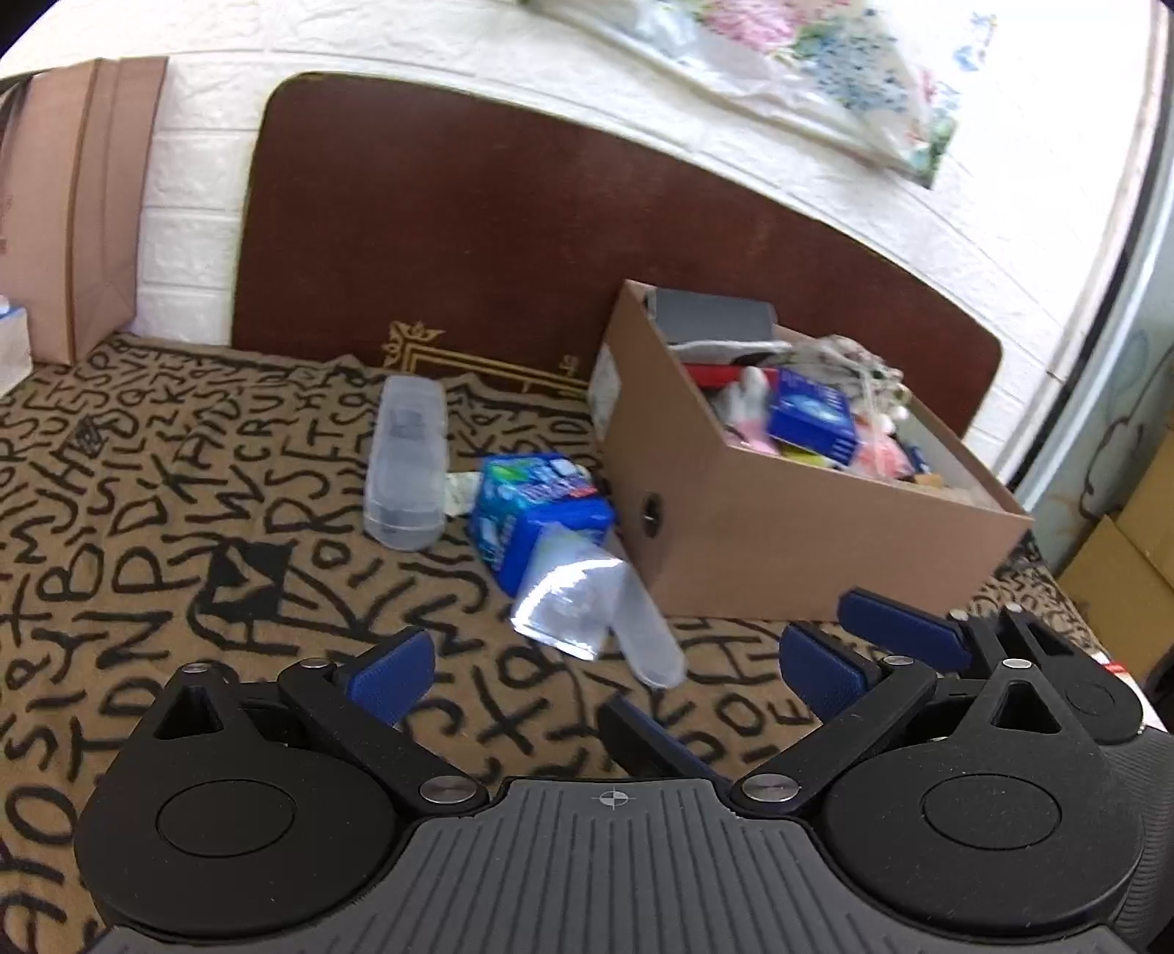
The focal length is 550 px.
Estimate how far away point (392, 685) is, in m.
0.107
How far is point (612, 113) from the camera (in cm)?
38.3
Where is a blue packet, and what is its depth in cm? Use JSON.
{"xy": [527, 492], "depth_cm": 26.7}
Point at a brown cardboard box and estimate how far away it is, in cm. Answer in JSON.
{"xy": [727, 531], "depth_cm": 27.6}
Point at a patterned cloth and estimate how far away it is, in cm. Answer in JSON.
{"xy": [181, 494], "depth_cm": 23.9}
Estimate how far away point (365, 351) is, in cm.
44.1
